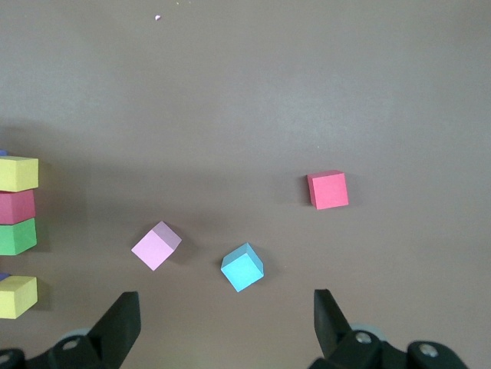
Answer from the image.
If the yellow block near (18, 290) is struck on the side facing toward the pink block near (161, 241), which way does it get knocked from the camera's view, left or right?
[1] right
[2] left
[2] left
For a viewer looking at a mirror reflection of this photo, which item sits on the right-hand side, the green cube near (18, 237) or the pink block near (161, 241)?
[1] the pink block
[2] the green cube
[2] the green cube
Would a gripper starting at the right edge of the image have less or more risk of hitting the yellow block near (18, 290) than one at the left edge?
[1] less
[2] more
[1] less
